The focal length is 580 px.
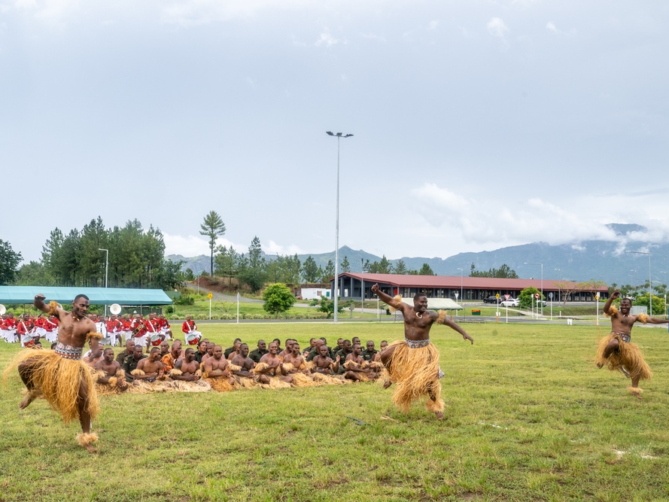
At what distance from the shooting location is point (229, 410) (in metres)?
9.88

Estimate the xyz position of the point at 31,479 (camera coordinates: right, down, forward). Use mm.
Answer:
(-3239, 2436, 6194)

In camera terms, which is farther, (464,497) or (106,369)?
(106,369)

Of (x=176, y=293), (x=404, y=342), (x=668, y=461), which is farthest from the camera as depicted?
(x=176, y=293)

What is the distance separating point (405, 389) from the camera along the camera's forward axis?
9.05m

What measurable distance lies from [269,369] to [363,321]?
37.0 meters

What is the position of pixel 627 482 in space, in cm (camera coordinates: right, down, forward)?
(308, 244, 621)

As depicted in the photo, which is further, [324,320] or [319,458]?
[324,320]

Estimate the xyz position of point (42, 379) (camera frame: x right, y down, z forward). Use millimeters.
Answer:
(-3743, 1651, 7436)

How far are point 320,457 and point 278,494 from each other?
1295 millimetres

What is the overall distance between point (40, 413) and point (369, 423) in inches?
211

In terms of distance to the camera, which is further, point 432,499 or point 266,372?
point 266,372

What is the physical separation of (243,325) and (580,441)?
3377 centimetres

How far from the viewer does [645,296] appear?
72630mm

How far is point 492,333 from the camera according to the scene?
35.0 meters

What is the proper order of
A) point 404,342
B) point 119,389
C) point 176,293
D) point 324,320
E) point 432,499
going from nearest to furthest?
point 432,499 < point 404,342 < point 119,389 < point 324,320 < point 176,293

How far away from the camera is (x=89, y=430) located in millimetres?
7643

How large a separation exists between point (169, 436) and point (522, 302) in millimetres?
76026

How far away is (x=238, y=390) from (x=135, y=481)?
242 inches

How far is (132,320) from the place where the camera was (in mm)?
24971

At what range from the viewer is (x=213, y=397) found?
11.2 meters

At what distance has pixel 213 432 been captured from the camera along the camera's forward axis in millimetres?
8324

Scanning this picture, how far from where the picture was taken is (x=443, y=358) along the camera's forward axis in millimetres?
18793
